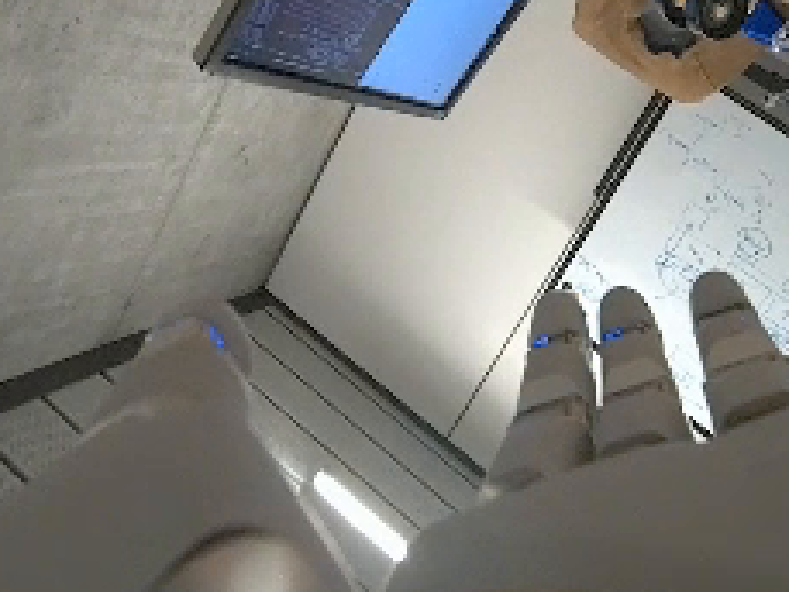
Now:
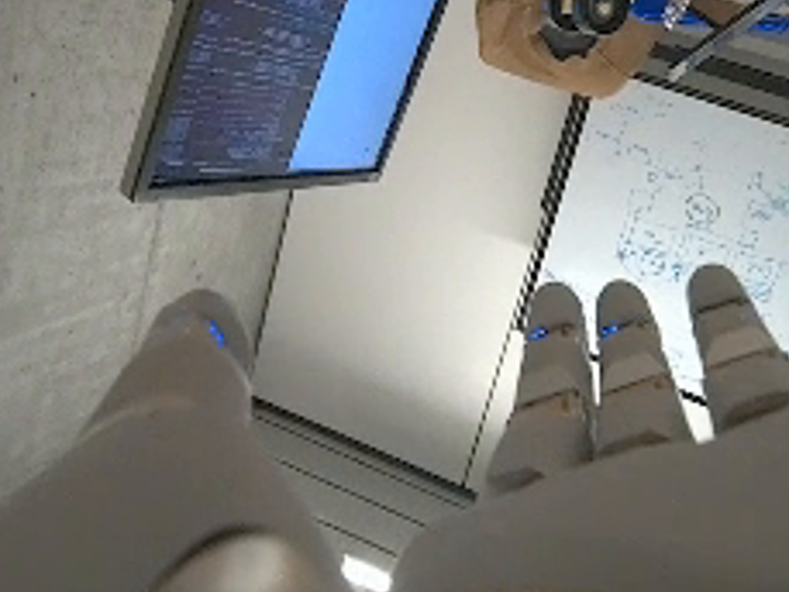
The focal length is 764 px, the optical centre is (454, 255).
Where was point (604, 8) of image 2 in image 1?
[720, 12]
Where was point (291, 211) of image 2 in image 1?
[348, 125]
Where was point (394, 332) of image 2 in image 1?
[419, 271]
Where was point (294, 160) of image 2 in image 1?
[367, 75]
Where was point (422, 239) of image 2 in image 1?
[468, 189]
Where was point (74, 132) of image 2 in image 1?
out of view
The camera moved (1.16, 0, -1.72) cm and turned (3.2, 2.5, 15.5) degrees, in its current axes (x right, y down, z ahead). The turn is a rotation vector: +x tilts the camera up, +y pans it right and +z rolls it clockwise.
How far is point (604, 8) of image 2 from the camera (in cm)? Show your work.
Match in image 1: (720, 12)
Lens distortion: small, but non-square pixels can throw off triangulation
Depth ≈ 83.5 cm
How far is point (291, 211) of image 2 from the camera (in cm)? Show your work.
Match in image 1: (348, 125)
Lens distortion: small, but non-square pixels can throw off triangulation
Depth ≈ 275.8 cm
